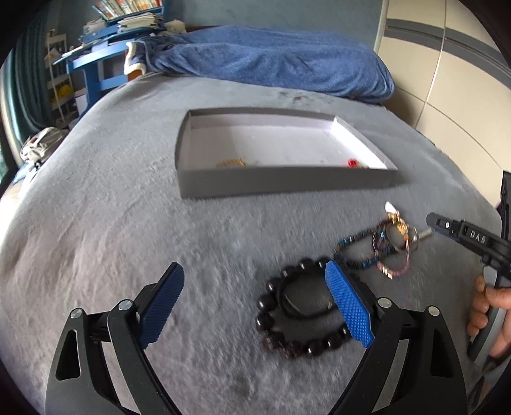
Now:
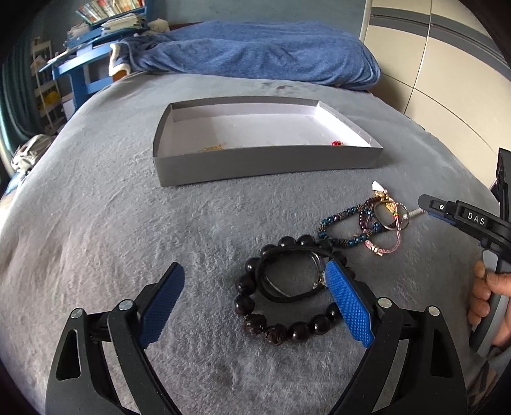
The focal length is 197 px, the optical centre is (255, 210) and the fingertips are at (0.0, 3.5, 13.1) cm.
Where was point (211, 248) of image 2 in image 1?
[233, 265]
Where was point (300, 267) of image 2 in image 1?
[317, 286]
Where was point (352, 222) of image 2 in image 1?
[365, 244]
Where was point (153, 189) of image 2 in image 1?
[172, 200]
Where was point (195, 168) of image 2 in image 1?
[218, 183]
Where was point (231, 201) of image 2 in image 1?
[252, 219]
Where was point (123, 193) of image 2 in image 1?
[141, 201]
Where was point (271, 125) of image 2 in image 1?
[289, 140]
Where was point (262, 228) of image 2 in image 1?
[282, 248]
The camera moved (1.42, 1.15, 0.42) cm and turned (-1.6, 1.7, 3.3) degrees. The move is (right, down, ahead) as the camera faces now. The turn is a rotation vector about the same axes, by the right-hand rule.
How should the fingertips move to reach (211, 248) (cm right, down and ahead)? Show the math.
Same point in image 1: (233, 265)
Lens distortion: small
With the camera's turn undone = (233, 265) rotated by (1.6, -1.7, -3.3) degrees = (230, 261)
Shift in x = 230 - 211 = 19 px
Pixels from centre = 230 - 255 = -25 px
Depth = (focal length * move right - pixels from centre * move ahead) / shift = (197 * 1.42 - (-25) * 0.42) / 19 = (279.74 - (-10.5)) / 19 = 290.24 / 19 = 15.3 cm
Right of the camera ~ -3.5 cm
Down from the camera ~ 3.1 cm
From the fingertips = (right, down, depth) - fingertips = (-3.5, 3.1, 15.3) - (0.0, 3.5, 13.1) = (-3.5, -0.4, 2.2) cm
Between the fingers? no
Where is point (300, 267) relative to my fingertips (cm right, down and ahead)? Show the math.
Same point in image 1: (317, 286)
Lens distortion: too large to triangulate
Depth by eye ~ 14.7 cm
Right of the camera ~ 3.6 cm
Down from the camera ~ 4.4 cm
From the fingertips = (right, down, depth) - fingertips = (3.6, 4.4, 14.7) - (0.0, 3.5, 13.1) = (3.6, 0.9, 1.6) cm
Between the fingers? maybe
